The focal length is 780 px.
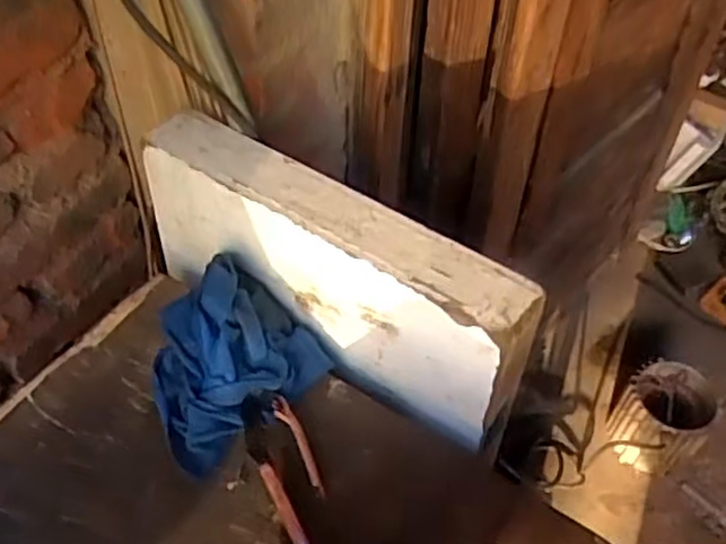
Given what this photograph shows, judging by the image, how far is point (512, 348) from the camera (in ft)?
1.760

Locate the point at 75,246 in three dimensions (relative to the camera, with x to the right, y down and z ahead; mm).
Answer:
(-302, -27, 809)

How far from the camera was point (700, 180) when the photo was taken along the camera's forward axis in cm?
135.0

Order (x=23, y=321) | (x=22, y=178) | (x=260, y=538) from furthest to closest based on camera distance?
(x=23, y=321), (x=22, y=178), (x=260, y=538)

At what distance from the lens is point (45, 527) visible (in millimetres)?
541

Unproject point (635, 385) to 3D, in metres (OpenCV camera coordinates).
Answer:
(0.417, 0.174, 1.206)

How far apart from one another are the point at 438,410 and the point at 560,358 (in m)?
0.843

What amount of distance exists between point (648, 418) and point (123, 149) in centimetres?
85.5

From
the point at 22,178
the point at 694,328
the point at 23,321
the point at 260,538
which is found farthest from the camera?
the point at 694,328

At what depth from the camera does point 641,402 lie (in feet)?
3.934

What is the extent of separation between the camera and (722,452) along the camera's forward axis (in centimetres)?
127.3

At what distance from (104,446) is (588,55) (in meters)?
0.615

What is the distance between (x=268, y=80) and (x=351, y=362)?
0.272 metres

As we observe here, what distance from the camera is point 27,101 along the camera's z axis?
672 millimetres

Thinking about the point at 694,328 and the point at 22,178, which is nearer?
the point at 22,178

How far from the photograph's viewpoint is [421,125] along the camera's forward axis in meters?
0.879

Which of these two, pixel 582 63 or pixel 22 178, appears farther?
pixel 582 63

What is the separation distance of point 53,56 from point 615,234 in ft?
3.077

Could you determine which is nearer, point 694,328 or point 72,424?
point 72,424

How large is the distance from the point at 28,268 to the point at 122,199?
0.125 meters

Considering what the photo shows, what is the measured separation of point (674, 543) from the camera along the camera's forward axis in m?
1.208

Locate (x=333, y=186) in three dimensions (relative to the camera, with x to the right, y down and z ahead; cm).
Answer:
(-2.3, -6.6, 60.2)

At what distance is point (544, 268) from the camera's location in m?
1.116
